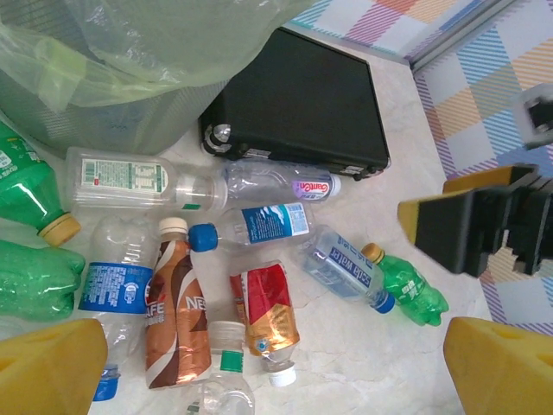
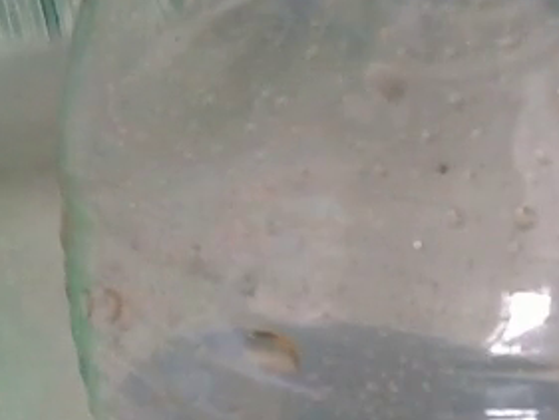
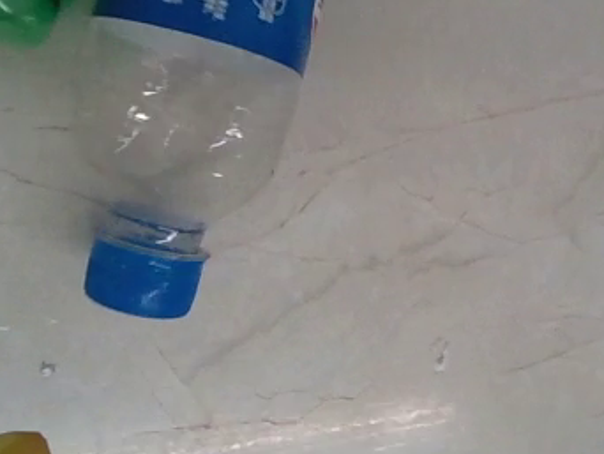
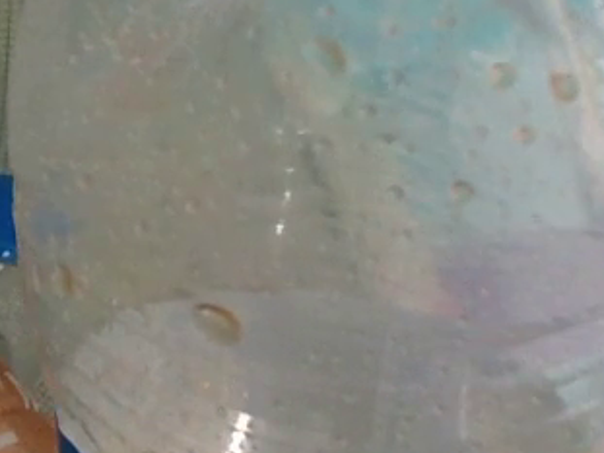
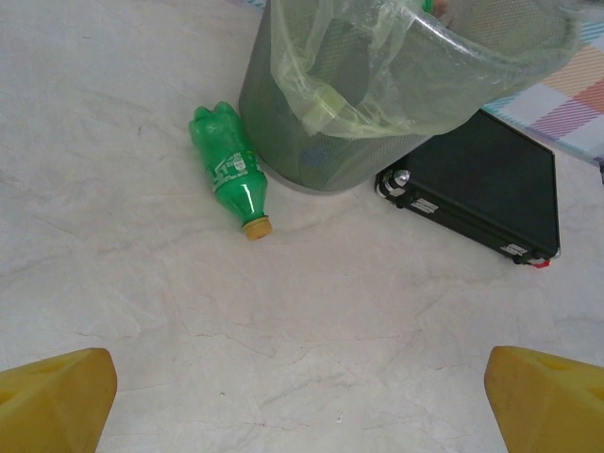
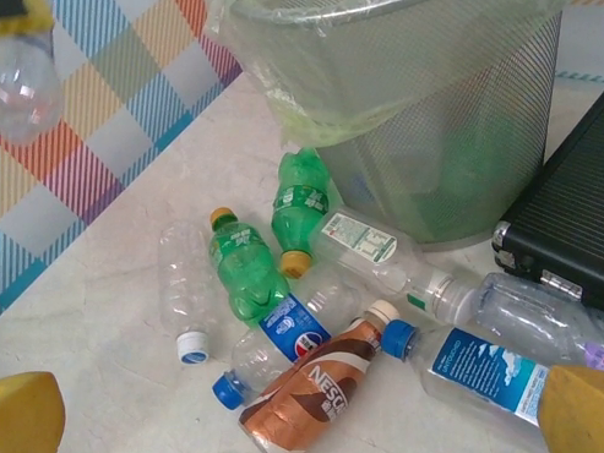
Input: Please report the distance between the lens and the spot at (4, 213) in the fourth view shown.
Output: 23.8 cm
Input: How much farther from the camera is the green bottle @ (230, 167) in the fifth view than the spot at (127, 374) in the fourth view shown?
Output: 33.8 cm
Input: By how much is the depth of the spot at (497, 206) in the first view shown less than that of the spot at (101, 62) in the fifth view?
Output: 22.8 cm
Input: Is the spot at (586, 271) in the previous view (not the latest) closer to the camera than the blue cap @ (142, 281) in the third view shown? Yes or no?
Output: no
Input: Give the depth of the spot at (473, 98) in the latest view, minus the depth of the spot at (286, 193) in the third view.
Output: 10.2 cm
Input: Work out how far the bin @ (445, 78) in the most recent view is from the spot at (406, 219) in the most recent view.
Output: 16.6 cm
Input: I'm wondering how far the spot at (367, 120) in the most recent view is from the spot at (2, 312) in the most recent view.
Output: 67.2 cm
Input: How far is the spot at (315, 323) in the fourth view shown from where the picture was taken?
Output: 6.1 cm
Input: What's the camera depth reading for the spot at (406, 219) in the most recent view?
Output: 45.0 cm
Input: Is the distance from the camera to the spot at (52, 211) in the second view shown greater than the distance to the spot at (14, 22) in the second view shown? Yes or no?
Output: yes
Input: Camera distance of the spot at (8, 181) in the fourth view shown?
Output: 24.0 cm
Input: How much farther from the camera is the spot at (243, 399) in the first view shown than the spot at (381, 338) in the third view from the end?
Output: 25.9 cm
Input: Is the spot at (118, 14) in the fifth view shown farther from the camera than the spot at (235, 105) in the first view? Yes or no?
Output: yes
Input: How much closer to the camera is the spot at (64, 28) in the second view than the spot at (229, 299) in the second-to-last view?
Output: 23.5 cm
